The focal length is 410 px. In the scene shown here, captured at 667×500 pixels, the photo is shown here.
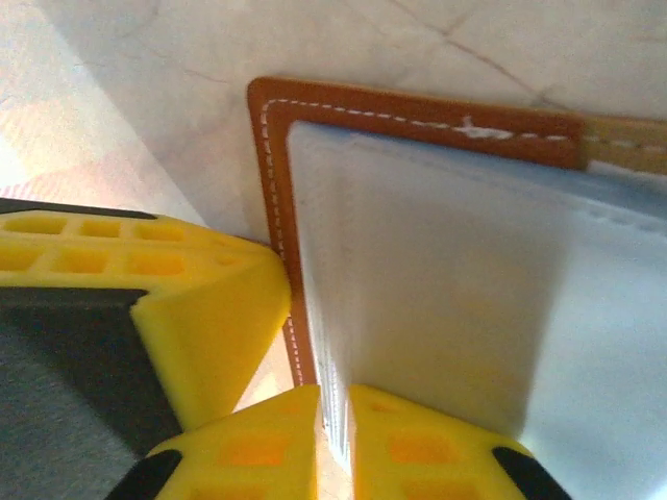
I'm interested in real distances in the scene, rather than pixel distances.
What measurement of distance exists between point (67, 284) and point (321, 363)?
55 millimetres

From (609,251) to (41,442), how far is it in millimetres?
84

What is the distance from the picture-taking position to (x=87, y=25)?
11.1 cm

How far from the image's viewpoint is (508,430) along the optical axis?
6.5 cm

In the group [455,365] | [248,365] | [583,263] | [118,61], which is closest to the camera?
[583,263]

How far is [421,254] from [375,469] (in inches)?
1.23

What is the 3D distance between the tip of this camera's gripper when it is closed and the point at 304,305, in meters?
0.02

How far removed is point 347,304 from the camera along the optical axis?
0.08 metres

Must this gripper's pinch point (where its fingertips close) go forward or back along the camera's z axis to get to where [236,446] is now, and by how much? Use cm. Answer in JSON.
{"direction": "back", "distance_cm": 2.5}

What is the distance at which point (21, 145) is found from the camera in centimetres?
20.7

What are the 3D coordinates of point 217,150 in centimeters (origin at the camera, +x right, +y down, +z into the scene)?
(-2.7, -2.5, 10.0)

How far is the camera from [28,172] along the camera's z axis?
0.22m

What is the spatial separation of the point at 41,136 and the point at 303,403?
18.0 centimetres

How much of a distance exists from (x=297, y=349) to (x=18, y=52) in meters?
0.15

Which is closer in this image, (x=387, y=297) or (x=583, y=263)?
(x=583, y=263)

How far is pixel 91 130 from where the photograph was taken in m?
0.14

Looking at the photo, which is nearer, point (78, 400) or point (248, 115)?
point (78, 400)

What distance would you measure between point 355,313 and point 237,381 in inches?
1.13

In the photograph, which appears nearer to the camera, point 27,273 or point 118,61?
point 27,273

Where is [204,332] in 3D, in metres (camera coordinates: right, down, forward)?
(-0.022, 0.015, 0.074)

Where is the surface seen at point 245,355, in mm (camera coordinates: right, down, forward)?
(-17, 22, 85)

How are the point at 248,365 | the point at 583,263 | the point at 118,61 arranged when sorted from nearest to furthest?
the point at 583,263, the point at 248,365, the point at 118,61

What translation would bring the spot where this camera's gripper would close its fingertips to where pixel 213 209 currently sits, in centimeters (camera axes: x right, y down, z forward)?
(-3.4, -4.7, 2.2)

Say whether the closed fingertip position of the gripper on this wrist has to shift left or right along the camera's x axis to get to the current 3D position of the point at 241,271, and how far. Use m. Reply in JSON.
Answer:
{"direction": "left", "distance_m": 0.019}

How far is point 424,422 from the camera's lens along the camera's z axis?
0.07 m

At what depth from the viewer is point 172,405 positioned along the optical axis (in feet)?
0.24

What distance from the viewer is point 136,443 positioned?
72 mm
